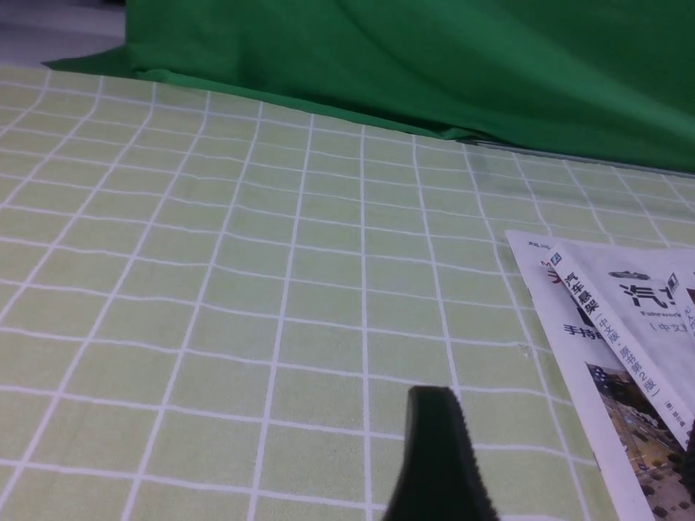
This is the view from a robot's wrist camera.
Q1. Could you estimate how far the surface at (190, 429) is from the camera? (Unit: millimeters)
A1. 313

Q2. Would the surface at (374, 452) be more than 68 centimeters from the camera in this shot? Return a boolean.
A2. false

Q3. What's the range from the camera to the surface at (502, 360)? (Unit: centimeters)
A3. 38.8

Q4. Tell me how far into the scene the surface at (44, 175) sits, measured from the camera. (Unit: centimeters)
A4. 48.8

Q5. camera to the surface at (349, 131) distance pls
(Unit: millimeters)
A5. 648

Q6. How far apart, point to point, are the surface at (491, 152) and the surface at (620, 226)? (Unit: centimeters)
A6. 15.3

